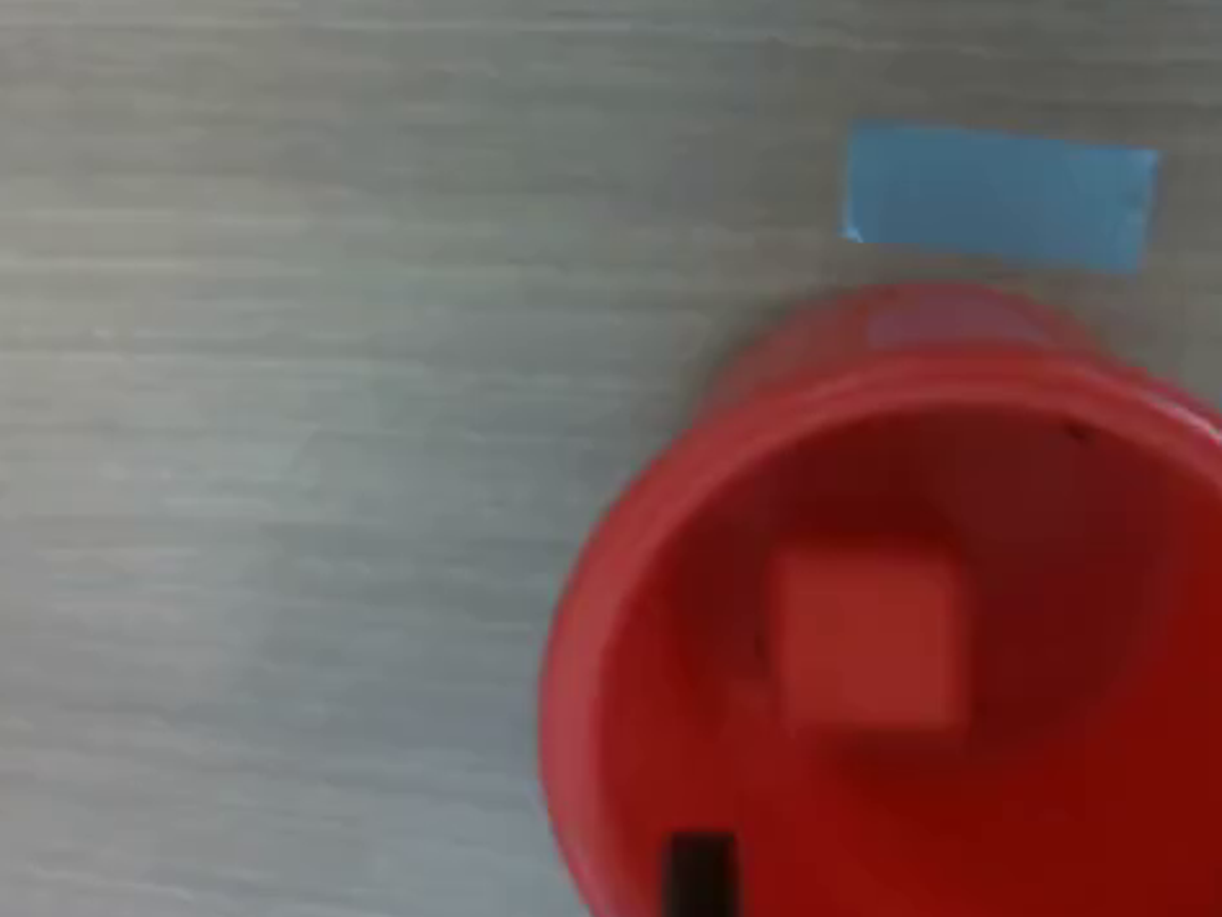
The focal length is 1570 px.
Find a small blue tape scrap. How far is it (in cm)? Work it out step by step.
Position in the image: (939, 187)
Edge pixels: (849, 180), (1150, 213)
Apparent span = sqrt((1150 - 849)^2 + (213 - 180)^2) = 303 px
Real span: about 4.4 cm
Depth = focal length * real span / apparent span = 1570 * 4.4 / 303 = 22.8 cm
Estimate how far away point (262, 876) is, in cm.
27.8
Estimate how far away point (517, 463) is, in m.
0.25
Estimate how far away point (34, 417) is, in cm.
25.7
